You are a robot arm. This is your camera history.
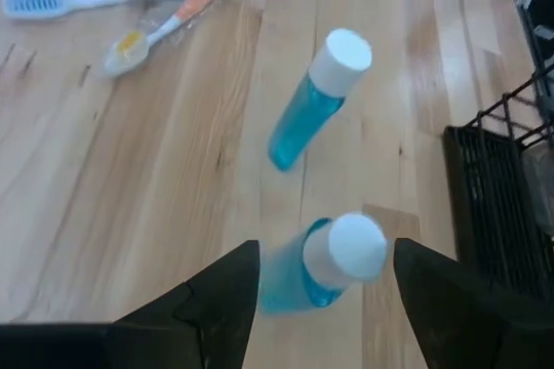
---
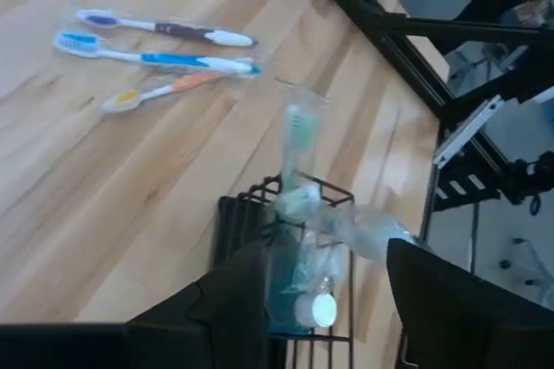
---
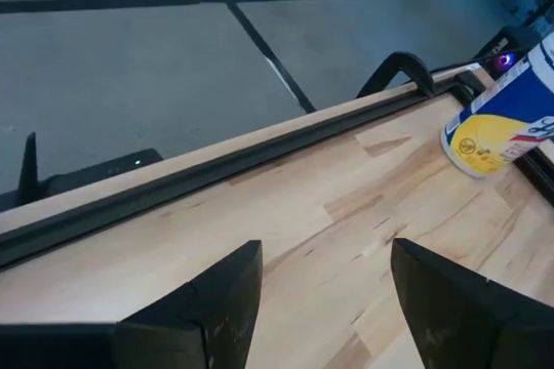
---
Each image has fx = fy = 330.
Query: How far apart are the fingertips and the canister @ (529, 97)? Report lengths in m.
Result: 0.431
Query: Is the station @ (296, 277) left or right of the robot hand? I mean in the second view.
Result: left
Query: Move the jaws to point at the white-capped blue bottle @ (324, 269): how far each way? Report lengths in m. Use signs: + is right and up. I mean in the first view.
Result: (-0.002, -0.006)
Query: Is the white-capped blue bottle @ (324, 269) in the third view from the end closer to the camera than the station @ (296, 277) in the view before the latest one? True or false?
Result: true
